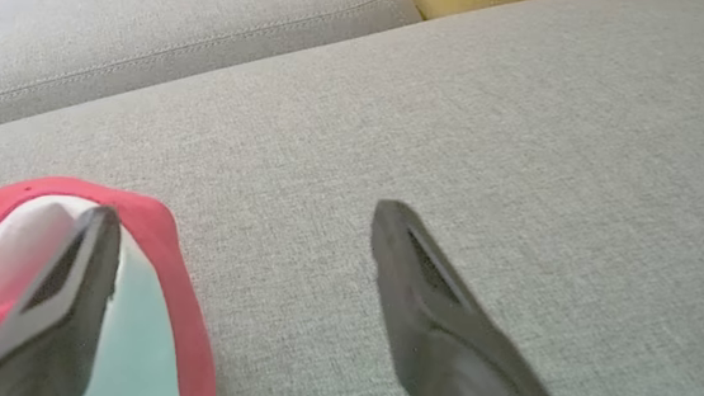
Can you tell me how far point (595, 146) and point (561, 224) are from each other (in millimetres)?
59

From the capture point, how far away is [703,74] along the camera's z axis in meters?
0.345

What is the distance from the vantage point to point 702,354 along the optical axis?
0.205 m

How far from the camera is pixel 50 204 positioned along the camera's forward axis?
0.151 meters

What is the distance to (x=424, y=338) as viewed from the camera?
0.084 metres

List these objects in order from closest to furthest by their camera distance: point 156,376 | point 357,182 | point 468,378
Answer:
point 468,378 < point 156,376 < point 357,182

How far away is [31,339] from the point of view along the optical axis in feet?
0.246

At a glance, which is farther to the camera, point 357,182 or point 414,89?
point 414,89

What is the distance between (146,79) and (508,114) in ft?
1.334

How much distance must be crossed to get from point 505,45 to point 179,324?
0.973 feet

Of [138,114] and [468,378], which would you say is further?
[138,114]

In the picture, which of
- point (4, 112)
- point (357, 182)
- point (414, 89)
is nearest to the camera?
point (357, 182)

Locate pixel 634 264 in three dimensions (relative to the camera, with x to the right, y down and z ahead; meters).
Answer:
(0.095, 0.023, 0.234)

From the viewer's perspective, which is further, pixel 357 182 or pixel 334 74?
pixel 334 74

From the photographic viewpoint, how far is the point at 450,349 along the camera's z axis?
0.266 feet

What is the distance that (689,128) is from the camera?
300 mm

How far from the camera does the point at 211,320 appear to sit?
22.0cm

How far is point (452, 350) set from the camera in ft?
0.264

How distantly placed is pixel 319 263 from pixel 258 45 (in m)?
0.421

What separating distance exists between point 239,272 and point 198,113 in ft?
0.511

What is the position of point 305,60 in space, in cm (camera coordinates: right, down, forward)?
(-3.3, -9.5, 43.1)

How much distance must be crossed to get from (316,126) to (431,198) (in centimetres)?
8.8

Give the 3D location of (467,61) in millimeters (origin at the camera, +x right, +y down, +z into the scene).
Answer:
(66, -81, 384)
